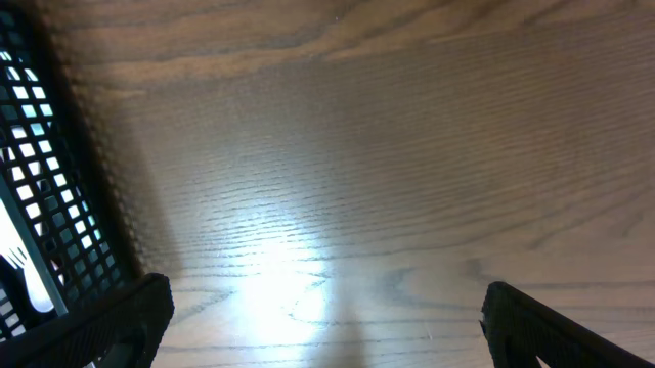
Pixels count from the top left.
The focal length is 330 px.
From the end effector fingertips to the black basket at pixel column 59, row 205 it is 22.8 cm.
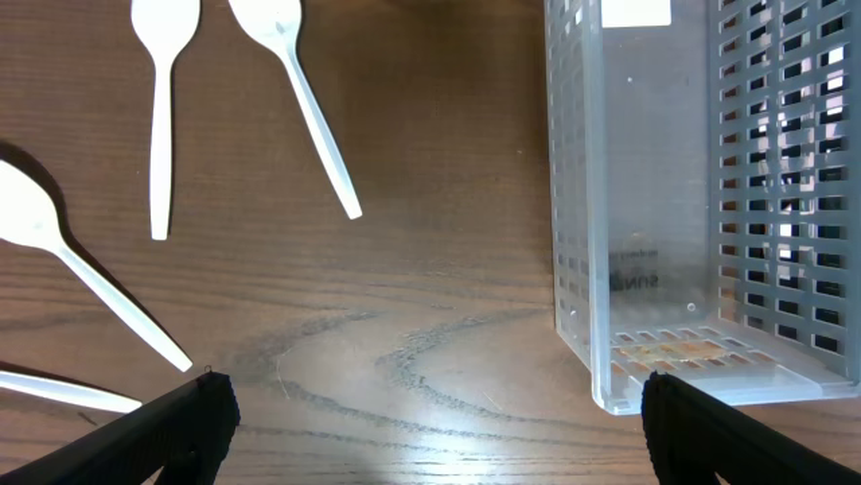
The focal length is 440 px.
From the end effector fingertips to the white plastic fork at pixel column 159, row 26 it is 27.5 cm.
